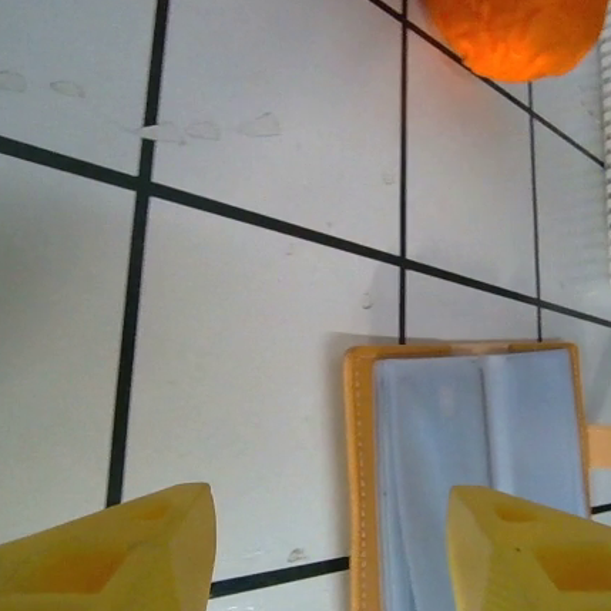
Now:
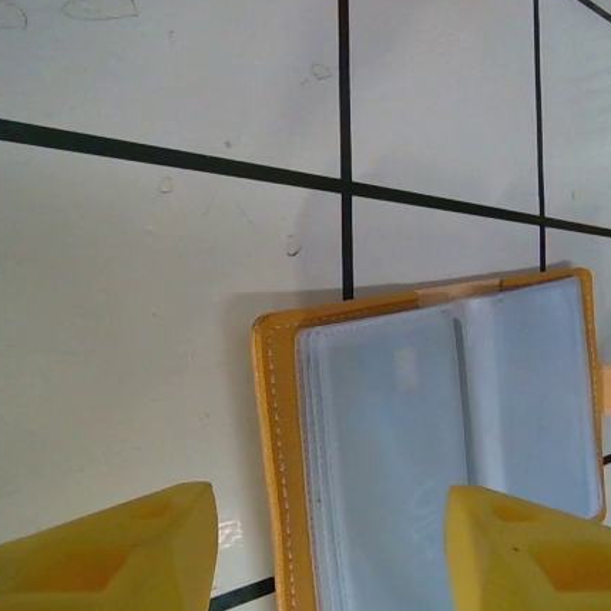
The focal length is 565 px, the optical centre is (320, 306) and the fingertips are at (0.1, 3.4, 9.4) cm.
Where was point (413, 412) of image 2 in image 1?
[451, 435]
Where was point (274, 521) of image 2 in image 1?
[353, 505]
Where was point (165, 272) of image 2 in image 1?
[287, 310]
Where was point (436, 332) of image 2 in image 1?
[467, 376]
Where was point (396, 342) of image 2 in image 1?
[440, 379]
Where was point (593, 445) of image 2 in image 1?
[582, 488]
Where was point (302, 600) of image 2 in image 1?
[370, 573]
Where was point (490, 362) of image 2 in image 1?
[505, 406]
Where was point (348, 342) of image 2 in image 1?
[408, 373]
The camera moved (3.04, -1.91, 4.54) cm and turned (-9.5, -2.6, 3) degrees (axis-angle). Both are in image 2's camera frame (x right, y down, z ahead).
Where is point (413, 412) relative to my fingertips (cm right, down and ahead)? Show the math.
Same point in image 1: (451, 435)
Lens distortion: small
With the camera's turn undone = (451, 435) rotated by (9.5, 2.6, -3) degrees = (479, 333)
Disparity in y = 333 - 412 = -79 px
Pixels from centre = 333 - 306 = 27 px
Depth = (focal length × move down - pixels from centre × move ahead) / disparity = (565 × (-1.91) - 27 × 4.54) / (-79) = (-1079.15 - 122.58) / (-79) = -1201.73 / (-79) = 15.2 cm
Right of the camera = (x - centre x) × depth / focal length = (413 - 320) × 15.2 / 565 = 2.5 cm
Down from the camera = (y - centre y) × depth / focal length = (412 - 306) × 15.2 / 565 = 2.9 cm
Offset = (right, down, depth) - fingertips = (2.5, 2.9, 15.2) - (0.1, 3.4, 9.4) = (2.4, -0.5, 5.8) cm
If I closed now, would that point be between the fingertips? no
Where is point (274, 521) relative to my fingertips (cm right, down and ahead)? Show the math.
Same point in image 1: (353, 505)
Lens distortion: small
With the camera's turn undone = (353, 505) rotated by (9.5, 2.6, -3) degrees = (385, 403)
Disparity in y = 403 - 521 = -118 px
Pixels from centre = 403 - 306 = 97 px
Depth = (focal length × move down - pixels from centre × move ahead) / disparity = (565 × (-1.91) - 97 × 4.54) / (-118) = (-1079.15 - 440.38) / (-118) = -1519.53 / (-118) = 12.9 cm
Right of the camera = (x - centre x) × depth / focal length = (274 - 320) × 12.9 / 565 = -1.1 cm
Down from the camera = (y - centre y) × depth / focal length = (521 - 306) × 12.9 / 565 = 4.9 cm
Offset = (right, down, depth) - fingertips = (-1.1, 4.9, 12.9) - (0.1, 3.4, 9.4) = (-1.2, 1.5, 3.5) cm
If I closed now, would that point be between the fingertips? no
